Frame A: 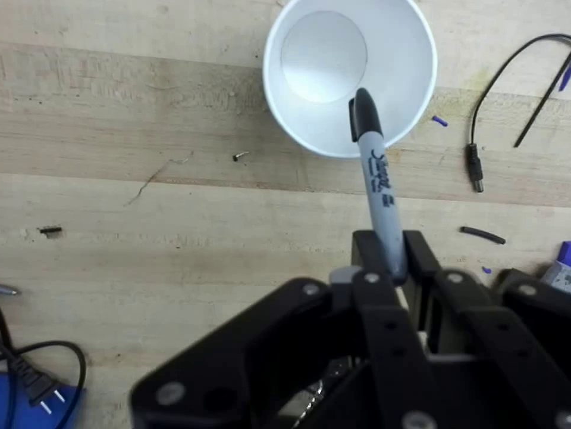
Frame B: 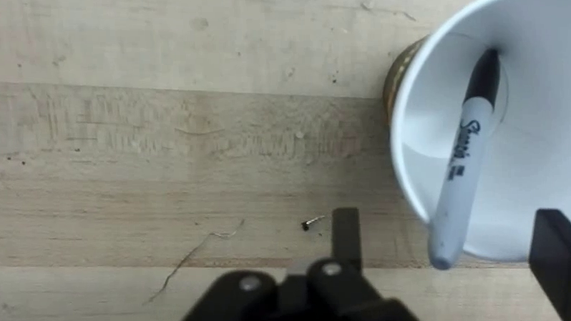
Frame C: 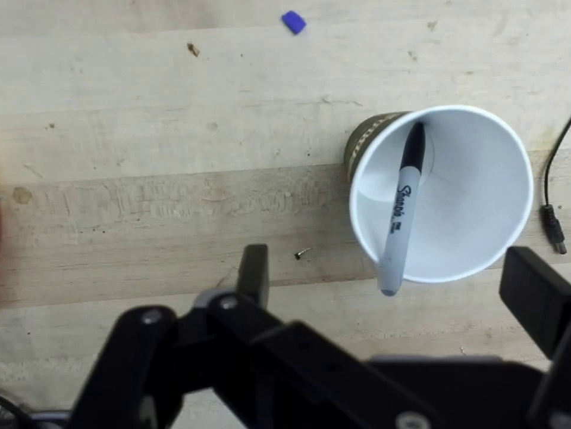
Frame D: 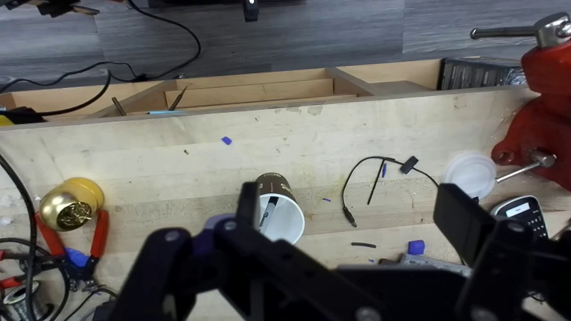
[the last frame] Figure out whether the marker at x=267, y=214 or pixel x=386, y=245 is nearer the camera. The marker at x=267, y=214.
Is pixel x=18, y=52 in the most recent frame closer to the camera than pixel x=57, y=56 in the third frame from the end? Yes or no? No.
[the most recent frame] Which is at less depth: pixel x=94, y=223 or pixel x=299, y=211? Pixel x=299, y=211.
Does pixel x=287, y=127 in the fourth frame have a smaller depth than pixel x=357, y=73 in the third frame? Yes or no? No.
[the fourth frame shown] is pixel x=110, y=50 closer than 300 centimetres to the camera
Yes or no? Yes.
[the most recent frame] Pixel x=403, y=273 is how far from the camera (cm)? About 9.5 centimetres.
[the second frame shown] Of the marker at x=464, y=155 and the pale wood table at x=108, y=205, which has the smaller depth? The marker.
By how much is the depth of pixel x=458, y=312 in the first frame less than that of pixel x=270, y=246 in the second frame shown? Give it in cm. 17.5 centimetres.
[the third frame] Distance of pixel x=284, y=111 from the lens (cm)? About 29.4 centimetres.
